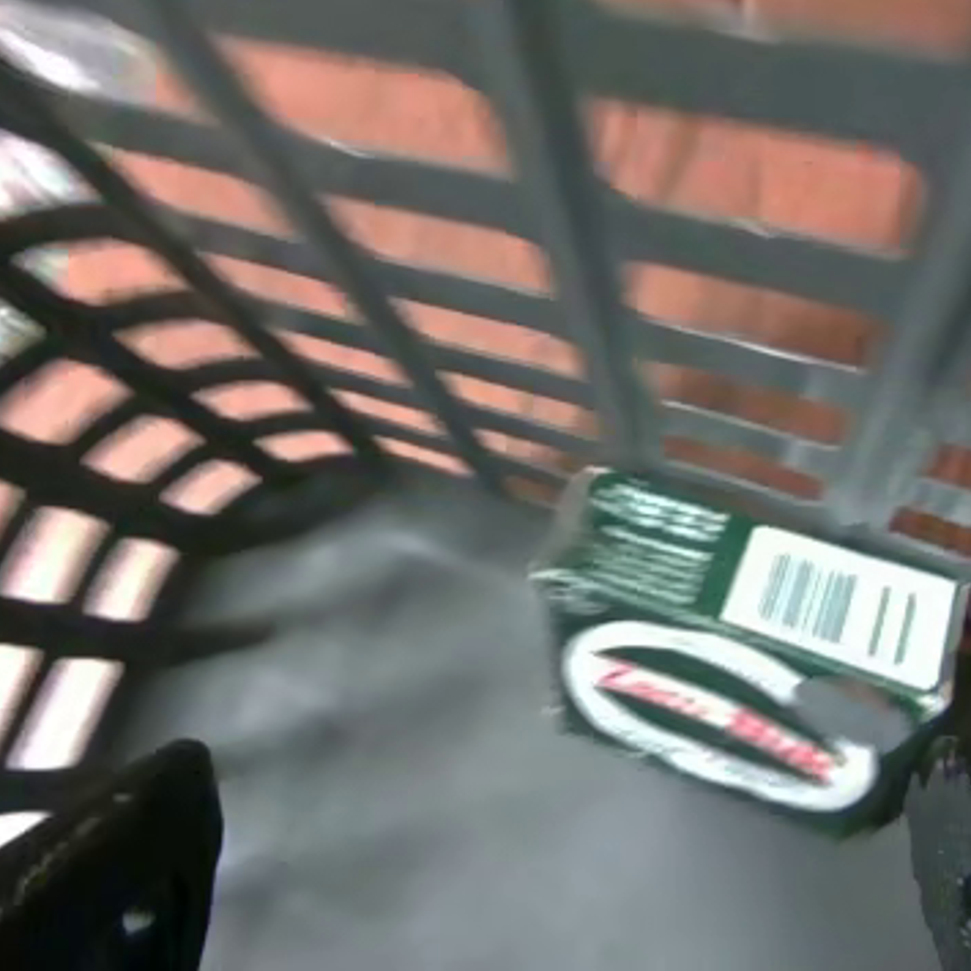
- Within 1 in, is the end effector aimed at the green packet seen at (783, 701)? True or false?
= False
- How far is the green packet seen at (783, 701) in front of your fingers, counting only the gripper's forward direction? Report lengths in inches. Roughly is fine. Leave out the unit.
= 2
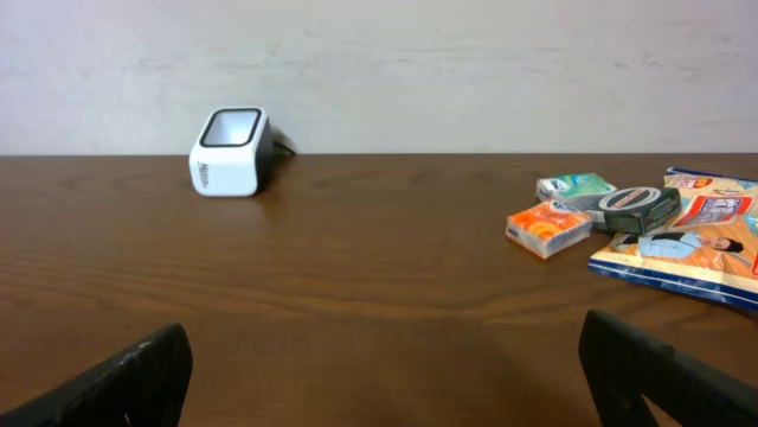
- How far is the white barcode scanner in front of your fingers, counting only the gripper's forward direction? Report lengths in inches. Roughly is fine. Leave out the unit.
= 16
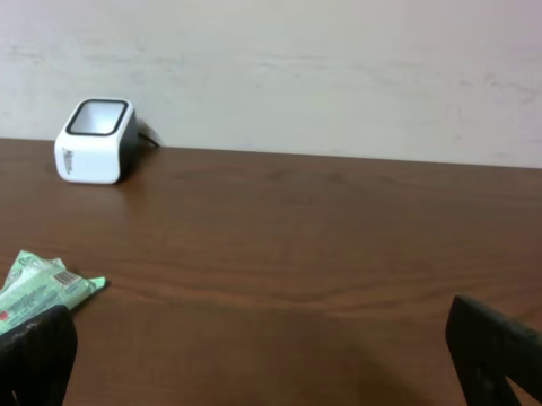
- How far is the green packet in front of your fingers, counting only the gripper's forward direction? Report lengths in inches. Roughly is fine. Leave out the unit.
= 7
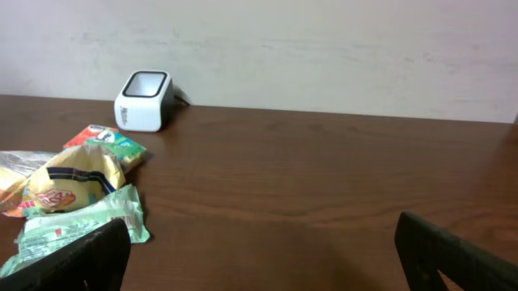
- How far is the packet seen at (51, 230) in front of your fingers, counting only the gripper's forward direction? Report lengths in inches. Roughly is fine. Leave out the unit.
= 5
